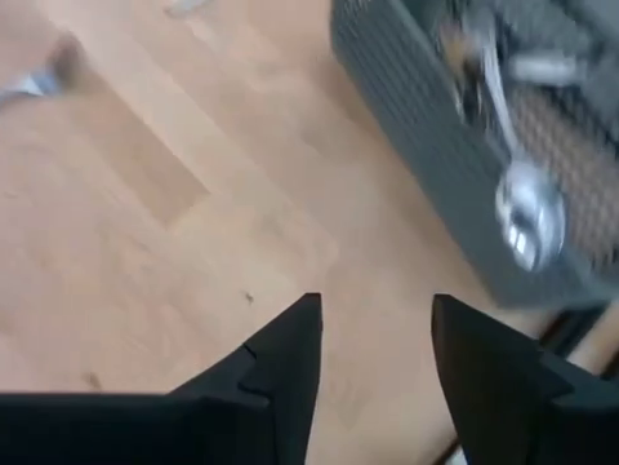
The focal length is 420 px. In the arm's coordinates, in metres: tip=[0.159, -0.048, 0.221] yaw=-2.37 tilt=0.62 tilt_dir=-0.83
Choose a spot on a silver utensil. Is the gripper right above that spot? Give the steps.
Silver utensil: pixel (47, 82)
Going straight down, the gripper lands at: (346, 331)
Error right in the image ≈ -0.271 m
Error up in the image ≈ 0.215 m
Image right, in the arm's axes = (cos(yaw), sin(yaw)) = (cos(-2.37), sin(-2.37)) = (-0.717, -0.697)
Image up, in the arm's axes = (-sin(yaw), cos(yaw)) = (0.697, -0.717)
Move = error right × image right + error up × image up = -0.271 × (-0.717, -0.697) + 0.215 × (0.697, -0.717) = (0.344, 0.035) m
New position = tip + move = (0.159, -0.048) + (0.344, 0.035) = (0.503, -0.013) m
Distance to move = √(0.344² + 0.035²) = 0.346 m
Lined up (within 0.02 m)? 0.346 ≥ 0.02, so no
